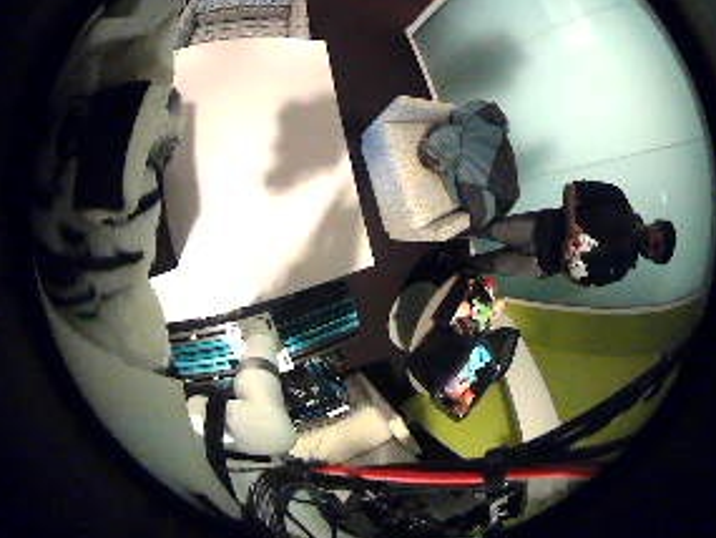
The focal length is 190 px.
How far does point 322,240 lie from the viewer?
485mm

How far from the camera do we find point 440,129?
828 millimetres

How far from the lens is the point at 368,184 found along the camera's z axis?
4.316ft

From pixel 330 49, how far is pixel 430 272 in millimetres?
2356

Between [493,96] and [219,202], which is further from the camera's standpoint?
[493,96]

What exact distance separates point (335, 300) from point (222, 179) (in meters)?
0.44

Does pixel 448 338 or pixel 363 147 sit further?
pixel 363 147

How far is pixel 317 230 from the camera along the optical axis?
474mm

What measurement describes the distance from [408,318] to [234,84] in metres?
1.79

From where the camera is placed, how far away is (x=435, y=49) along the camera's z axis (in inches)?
40.70

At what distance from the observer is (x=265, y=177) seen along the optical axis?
397 mm

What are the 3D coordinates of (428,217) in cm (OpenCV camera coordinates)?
(41.1, -28.5, 101.6)

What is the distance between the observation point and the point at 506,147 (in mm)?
776

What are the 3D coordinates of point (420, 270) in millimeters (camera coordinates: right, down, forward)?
(556, 28, 1651)

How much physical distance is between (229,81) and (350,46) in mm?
1794

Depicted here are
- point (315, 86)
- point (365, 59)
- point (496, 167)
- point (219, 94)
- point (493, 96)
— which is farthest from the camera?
point (365, 59)

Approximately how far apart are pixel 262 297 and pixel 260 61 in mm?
679

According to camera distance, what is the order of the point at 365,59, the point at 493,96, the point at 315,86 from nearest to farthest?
the point at 315,86, the point at 493,96, the point at 365,59

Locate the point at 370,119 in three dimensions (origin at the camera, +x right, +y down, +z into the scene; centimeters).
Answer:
(8.9, -122.0, 122.4)

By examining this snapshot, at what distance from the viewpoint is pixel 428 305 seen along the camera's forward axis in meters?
1.08

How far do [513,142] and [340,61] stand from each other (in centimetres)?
180.9

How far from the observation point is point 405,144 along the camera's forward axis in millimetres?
882

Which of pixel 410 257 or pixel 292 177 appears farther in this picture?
pixel 410 257
